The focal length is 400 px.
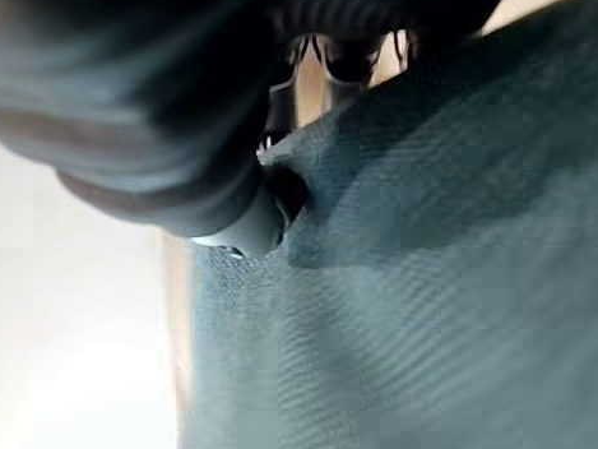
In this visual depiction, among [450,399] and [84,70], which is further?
[450,399]

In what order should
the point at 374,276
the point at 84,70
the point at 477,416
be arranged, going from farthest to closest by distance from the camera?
the point at 374,276
the point at 477,416
the point at 84,70

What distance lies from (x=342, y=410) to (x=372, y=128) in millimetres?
67

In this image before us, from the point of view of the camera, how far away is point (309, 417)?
96 millimetres

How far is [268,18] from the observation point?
6.3 centimetres

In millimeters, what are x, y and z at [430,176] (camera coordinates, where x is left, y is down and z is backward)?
(-29, -10, -92)

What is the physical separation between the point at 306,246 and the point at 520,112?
0.056 m

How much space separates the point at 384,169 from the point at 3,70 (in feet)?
0.253

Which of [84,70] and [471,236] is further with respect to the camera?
[471,236]

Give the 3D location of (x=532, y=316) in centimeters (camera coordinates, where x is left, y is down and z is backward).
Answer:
(-3.9, 1.6, -7.1)

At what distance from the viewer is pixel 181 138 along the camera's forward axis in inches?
2.21

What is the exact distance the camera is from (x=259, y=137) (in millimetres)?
77

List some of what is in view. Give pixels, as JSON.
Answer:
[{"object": "fabric", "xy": [469, 305]}]

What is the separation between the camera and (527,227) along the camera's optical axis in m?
0.077

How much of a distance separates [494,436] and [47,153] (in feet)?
0.277

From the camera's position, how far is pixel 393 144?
0.099 metres

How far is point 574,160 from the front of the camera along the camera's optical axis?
0.250 feet

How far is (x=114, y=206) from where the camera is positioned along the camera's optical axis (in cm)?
7.1
